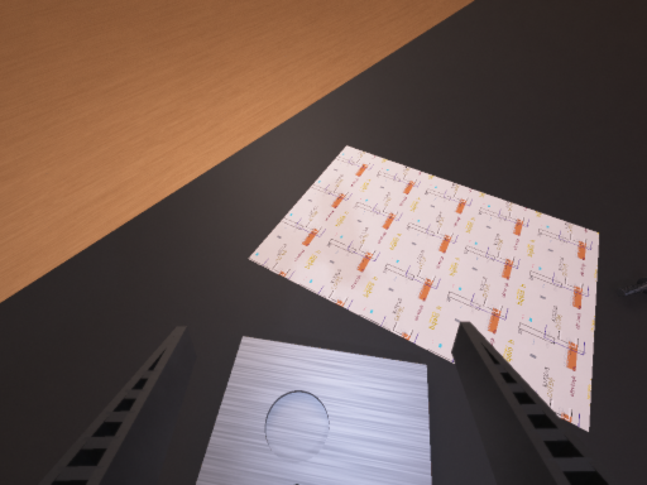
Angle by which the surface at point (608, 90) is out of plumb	90 deg
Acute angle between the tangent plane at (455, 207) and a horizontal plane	0 deg
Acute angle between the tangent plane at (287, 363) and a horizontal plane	0 deg
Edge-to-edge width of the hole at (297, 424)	4.3 centimeters
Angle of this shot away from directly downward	38 deg
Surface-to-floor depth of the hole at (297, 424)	0.6 centimeters
